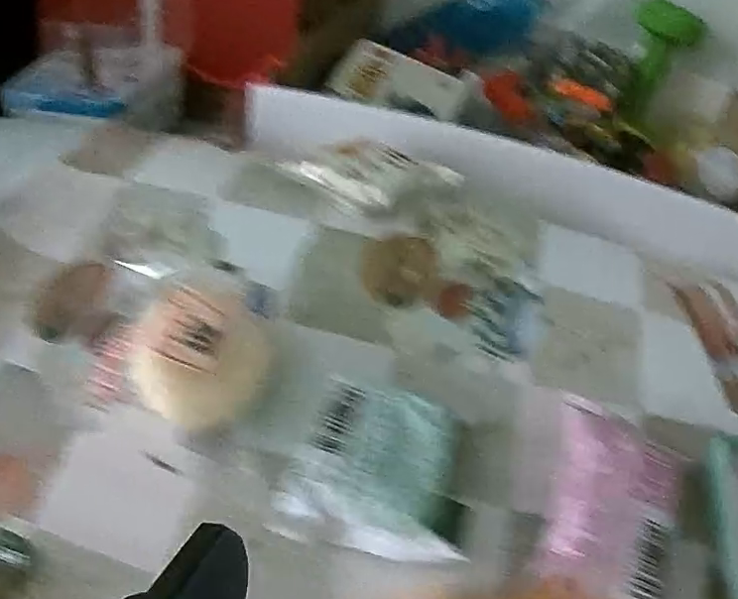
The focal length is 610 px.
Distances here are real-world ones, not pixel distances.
range pixel 699,68 to pixel 118,135 ... 57 cm
sensor-to-pixel 488,544 distance ... 22 cm
pixel 473,360 observed depth ... 28 cm
pixel 473,360 ↔ pixel 318,141 distance ... 20 cm
pixel 699,68 camera depth ... 56 cm
